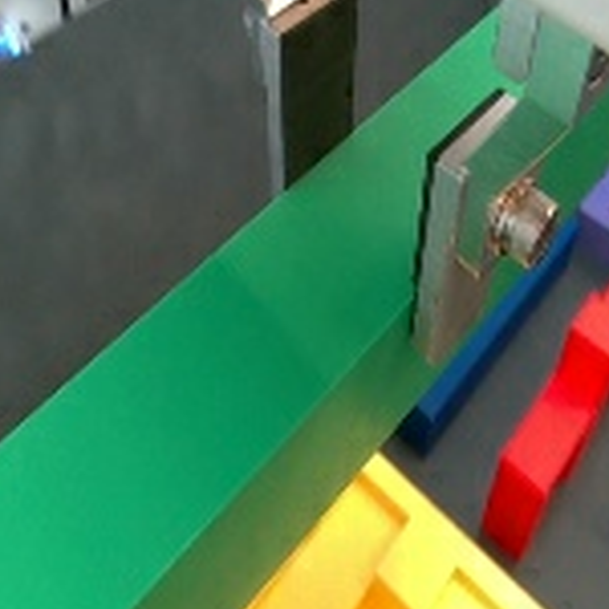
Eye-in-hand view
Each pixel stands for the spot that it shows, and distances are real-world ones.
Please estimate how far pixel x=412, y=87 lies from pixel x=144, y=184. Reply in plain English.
About 12.0 inches.
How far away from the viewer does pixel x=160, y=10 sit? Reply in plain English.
Its depth is about 18.5 inches.
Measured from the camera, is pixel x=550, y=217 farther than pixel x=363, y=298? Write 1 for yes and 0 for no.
0
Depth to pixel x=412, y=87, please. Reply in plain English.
Around 7.3 inches.
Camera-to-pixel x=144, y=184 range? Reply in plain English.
Looks like 17.9 inches.
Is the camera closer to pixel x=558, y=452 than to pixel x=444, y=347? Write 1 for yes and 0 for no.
0
